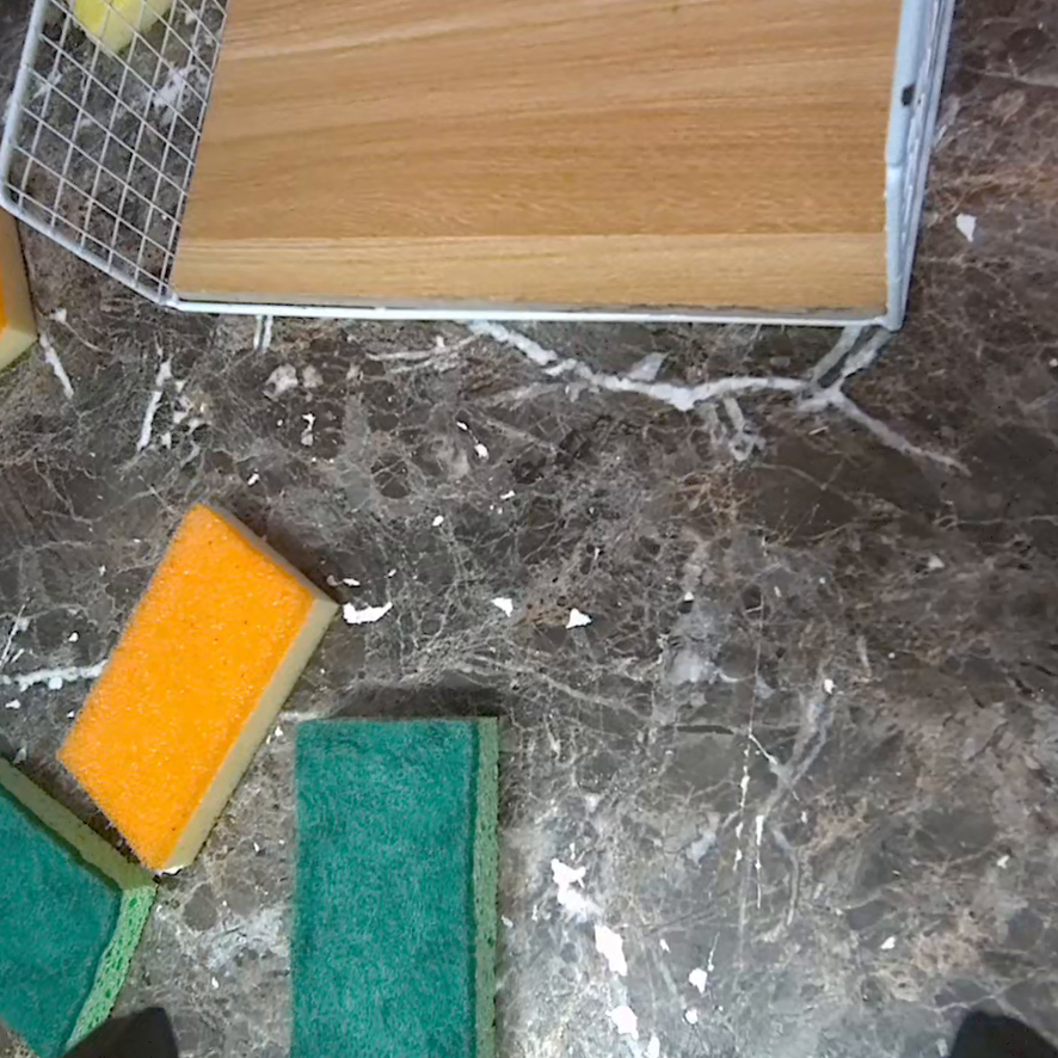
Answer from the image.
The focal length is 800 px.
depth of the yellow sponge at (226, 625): 31 cm
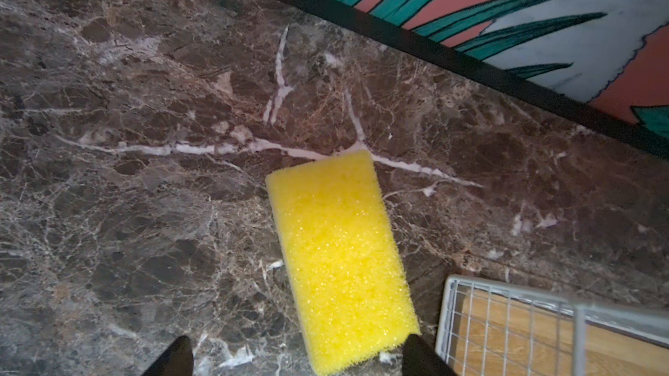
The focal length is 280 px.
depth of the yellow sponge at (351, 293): 17 cm
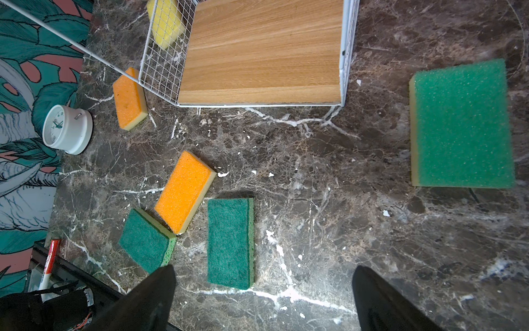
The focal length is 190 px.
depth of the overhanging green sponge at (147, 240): 33 cm
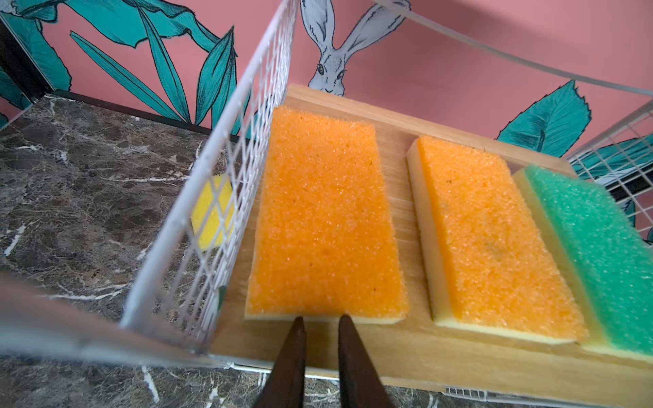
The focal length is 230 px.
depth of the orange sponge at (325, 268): 10 cm
